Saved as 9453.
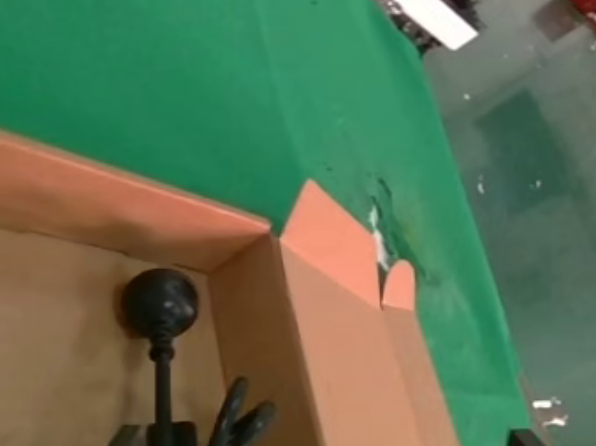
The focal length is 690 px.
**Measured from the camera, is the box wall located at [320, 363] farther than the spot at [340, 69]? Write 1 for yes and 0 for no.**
0

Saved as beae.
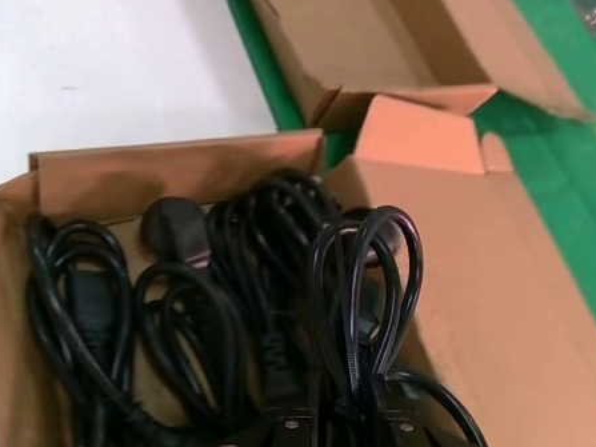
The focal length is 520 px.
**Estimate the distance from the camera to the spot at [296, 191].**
12.2 in

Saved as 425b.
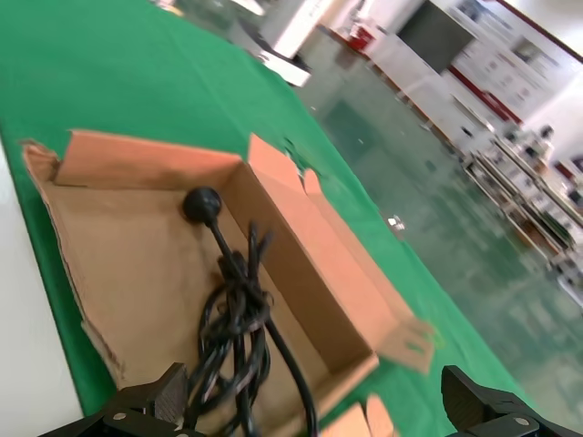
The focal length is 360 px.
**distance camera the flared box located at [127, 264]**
10.6 in

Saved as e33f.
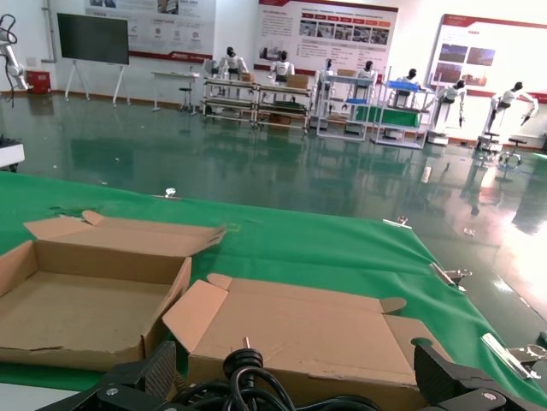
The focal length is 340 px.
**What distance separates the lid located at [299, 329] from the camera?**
16.2 in

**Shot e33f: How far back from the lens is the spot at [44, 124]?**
193.4 in

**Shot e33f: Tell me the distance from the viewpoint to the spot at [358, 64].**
258.2 in

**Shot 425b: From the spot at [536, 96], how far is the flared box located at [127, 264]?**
274.9 in

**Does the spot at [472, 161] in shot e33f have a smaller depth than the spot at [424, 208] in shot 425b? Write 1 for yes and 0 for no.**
0

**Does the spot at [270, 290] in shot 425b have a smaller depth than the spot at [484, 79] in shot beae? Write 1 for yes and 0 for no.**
1

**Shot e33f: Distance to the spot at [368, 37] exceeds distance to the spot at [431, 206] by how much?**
105.6 in

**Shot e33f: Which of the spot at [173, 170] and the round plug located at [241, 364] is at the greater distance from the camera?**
the spot at [173, 170]

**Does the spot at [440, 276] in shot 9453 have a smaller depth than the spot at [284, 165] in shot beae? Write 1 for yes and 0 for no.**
0

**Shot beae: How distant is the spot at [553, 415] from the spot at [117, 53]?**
15.4 in

